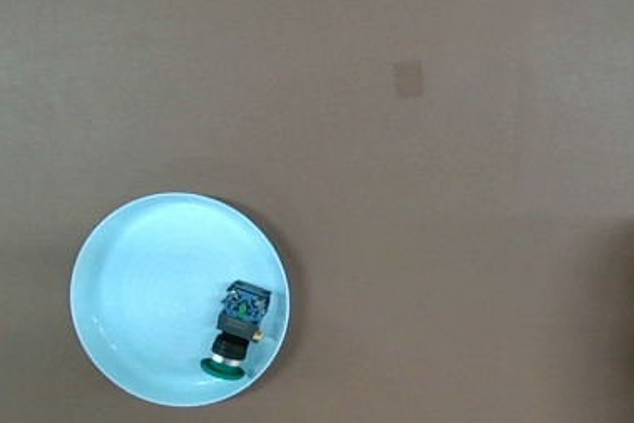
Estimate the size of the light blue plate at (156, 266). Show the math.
Physical span ~ 18.4 cm
Opposite edges: (71, 300), (288, 300)
Apparent span = 288 - 71 = 217 px
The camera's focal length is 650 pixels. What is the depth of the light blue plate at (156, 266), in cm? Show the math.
Distance from the camera = focal length * physical span / apparent span = 650 * 18.4 / 217 = 55.1 cm
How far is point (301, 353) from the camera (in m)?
0.573
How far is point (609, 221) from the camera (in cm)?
56.2
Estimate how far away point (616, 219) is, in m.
0.561
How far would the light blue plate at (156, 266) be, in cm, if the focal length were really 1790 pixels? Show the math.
Distance from the camera = focal length * physical span / apparent span = 1790 * 18.4 / 217 = 151.8 cm
